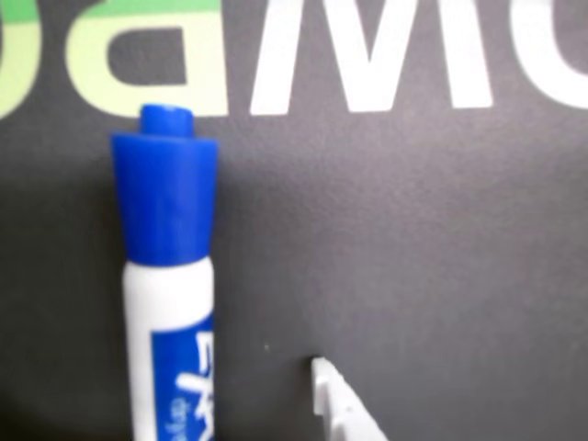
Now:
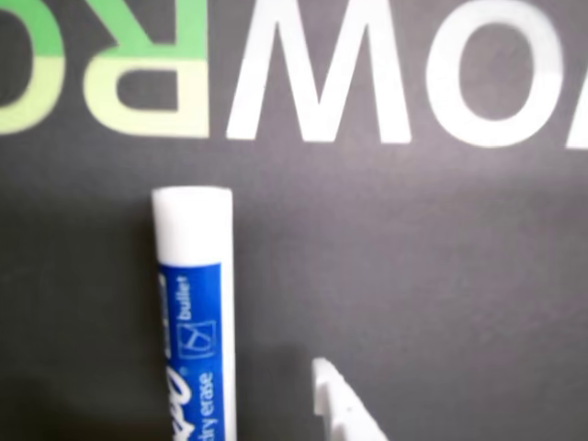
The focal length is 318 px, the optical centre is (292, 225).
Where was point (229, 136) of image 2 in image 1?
[253, 112]
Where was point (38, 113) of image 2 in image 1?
[12, 97]
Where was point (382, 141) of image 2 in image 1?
[454, 105]
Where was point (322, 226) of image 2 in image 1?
[375, 222]
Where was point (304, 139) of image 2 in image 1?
[351, 109]
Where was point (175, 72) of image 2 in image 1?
[179, 30]
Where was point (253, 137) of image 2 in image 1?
[284, 111]
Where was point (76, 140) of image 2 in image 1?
[61, 128]
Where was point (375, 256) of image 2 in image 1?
[444, 258]
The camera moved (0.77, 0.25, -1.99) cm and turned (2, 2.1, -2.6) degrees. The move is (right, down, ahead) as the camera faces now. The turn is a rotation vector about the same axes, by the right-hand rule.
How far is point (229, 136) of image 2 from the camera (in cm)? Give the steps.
Same point in image 1: (253, 112)
Lens distortion: small
Corrected for the turn = (253, 112) rotated by (-2, -2.1, 2.6) degrees = (247, 122)
Disparity in x = 247 - 229 = 18 px
Pixels from centre = 247 - 292 = -45 px
Depth = (focal length * move right - pixels from centre * move ahead) / disparity = (318 * 0.77 - (-45) * (-1.99)) / 18 = (244.86 - 89.55) / 18 = 155.31 / 18 = 8.6 cm
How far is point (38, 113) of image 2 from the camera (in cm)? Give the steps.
Same point in image 1: (12, 97)
Lens distortion: small
Corrected for the turn = (12, 97) rotated by (-2, -2.1, 2.6) degrees = (1, 93)
Disparity in x = 1 - 38 = -37 px
Pixels from centre = 1 - 292 = -291 px
Depth = (focal length * move right - pixels from centre * move ahead) / disparity = (318 * 0.77 - (-291) * (-1.99)) / (-37) = (244.86 - 579.09) / (-37) = -334.23 / (-37) = 9.0 cm
